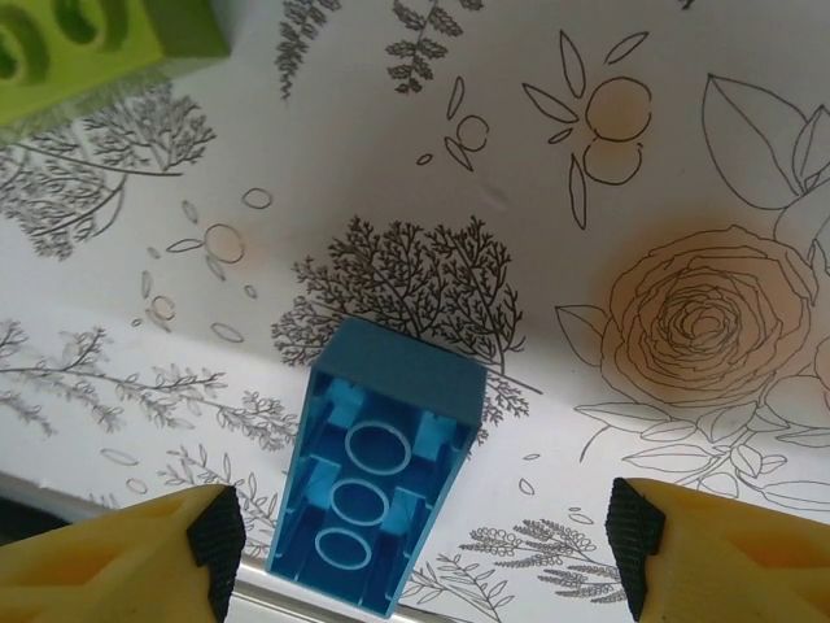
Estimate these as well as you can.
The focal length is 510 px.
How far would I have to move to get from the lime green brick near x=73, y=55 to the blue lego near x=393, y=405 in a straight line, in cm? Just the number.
7.8

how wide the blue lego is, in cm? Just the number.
3.0

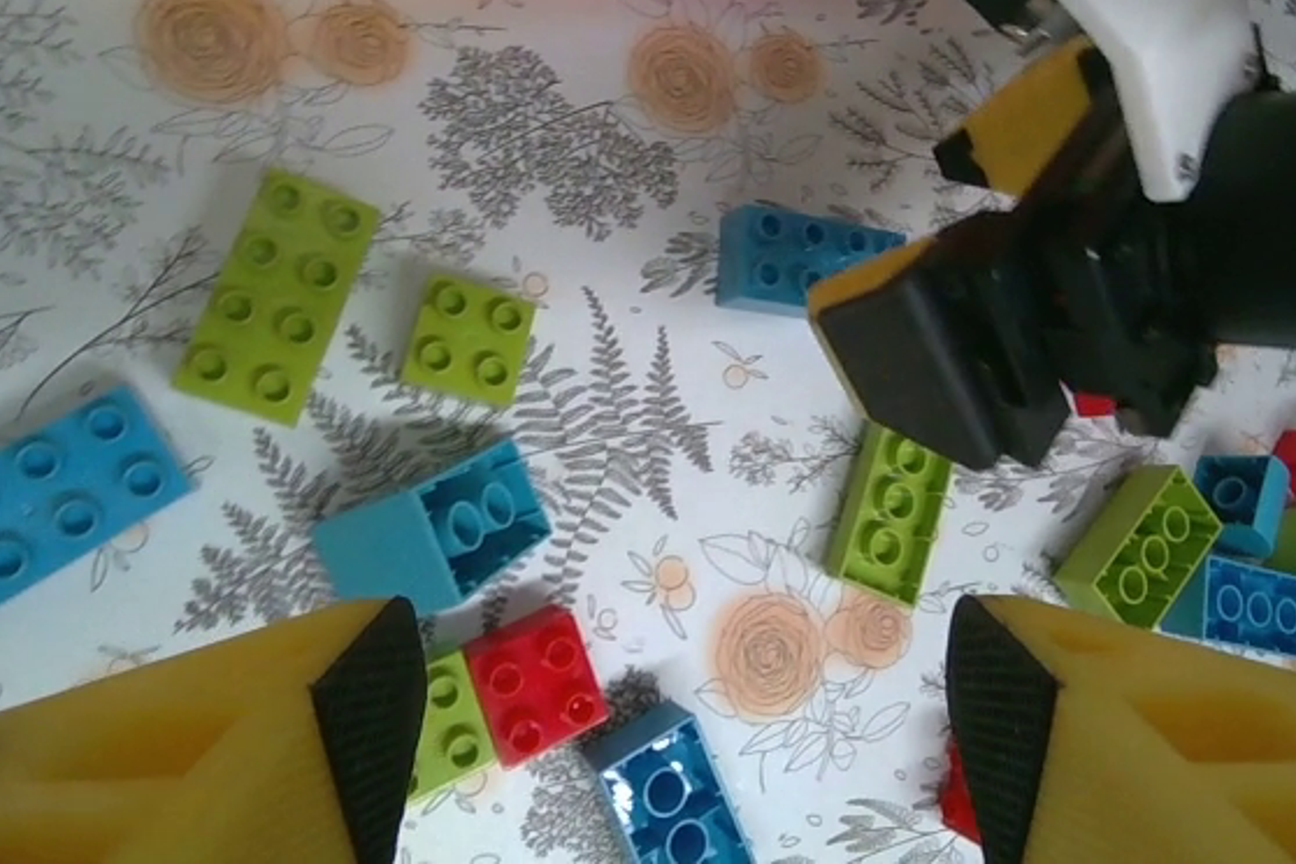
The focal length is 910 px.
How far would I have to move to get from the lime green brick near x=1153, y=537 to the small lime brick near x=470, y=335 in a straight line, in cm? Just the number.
25.7

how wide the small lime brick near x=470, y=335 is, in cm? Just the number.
3.2

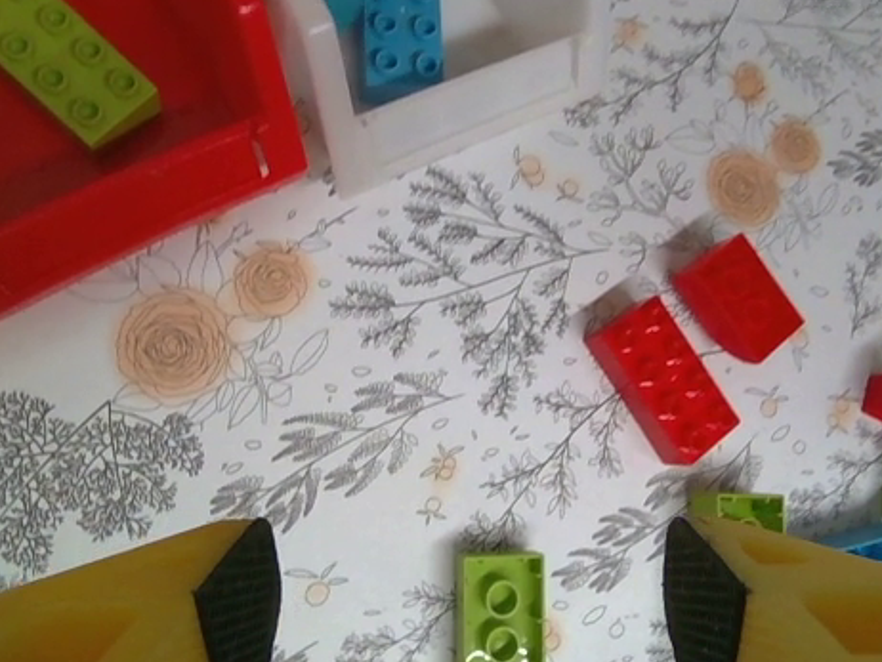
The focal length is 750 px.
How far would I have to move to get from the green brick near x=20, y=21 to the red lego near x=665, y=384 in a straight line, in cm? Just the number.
27.3

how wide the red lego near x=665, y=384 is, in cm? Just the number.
3.4

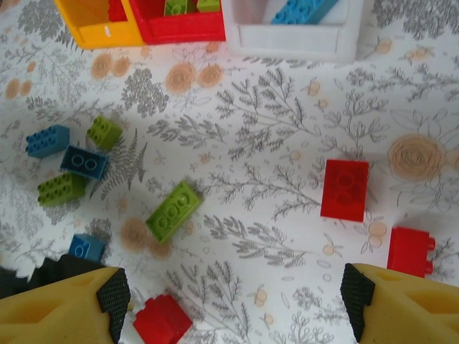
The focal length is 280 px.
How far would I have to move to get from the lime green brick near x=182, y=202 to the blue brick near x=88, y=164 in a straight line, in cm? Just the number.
14.7

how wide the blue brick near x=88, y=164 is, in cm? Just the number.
3.1

